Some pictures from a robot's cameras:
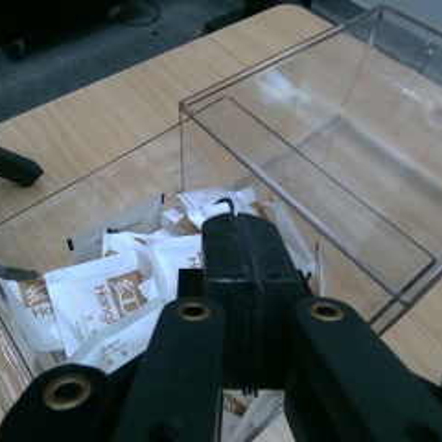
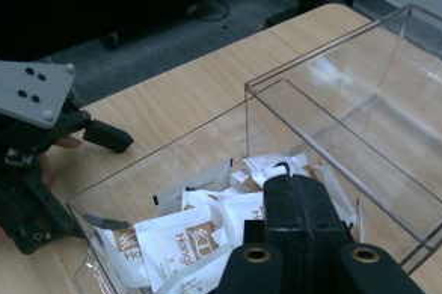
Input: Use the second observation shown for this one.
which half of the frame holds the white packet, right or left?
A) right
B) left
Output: B
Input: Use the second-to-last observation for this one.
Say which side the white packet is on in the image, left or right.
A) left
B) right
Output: A
